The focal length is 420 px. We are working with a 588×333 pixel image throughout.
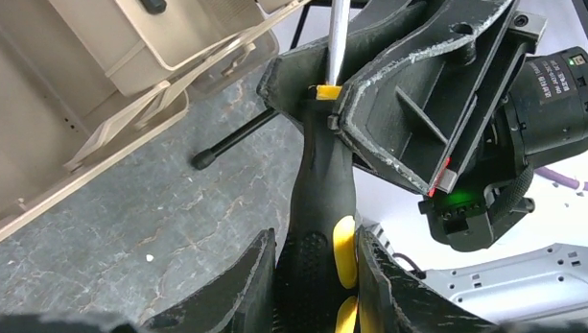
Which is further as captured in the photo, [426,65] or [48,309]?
[48,309]

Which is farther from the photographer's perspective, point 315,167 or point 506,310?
point 506,310

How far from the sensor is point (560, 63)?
0.763 ft

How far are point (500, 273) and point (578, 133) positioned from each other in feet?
0.921

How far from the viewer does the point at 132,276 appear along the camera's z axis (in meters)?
0.371

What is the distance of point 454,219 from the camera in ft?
0.917

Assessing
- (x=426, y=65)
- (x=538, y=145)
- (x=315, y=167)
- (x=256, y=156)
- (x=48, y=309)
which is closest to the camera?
(x=315, y=167)

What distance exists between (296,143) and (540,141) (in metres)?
0.490

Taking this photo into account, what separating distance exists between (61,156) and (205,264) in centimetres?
17.1

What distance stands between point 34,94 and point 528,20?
0.372m

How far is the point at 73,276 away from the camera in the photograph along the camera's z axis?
1.089 feet

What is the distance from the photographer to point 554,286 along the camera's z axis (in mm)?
423

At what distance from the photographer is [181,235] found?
0.433 meters

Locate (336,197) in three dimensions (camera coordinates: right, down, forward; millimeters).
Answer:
(14, 10, 131)

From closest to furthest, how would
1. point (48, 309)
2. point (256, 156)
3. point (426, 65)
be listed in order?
point (426, 65)
point (48, 309)
point (256, 156)

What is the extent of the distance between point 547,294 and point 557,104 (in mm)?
294

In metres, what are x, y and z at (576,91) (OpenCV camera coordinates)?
(0.161, -0.043, 0.226)

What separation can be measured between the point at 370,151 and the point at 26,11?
0.342 m

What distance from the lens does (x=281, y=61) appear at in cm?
12.6

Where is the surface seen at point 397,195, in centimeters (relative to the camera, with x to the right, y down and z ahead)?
(20.8, 5.8, 82.0)

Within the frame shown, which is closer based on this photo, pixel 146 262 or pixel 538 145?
pixel 538 145

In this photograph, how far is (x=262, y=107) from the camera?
0.665m

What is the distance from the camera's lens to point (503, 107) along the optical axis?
0.235 meters
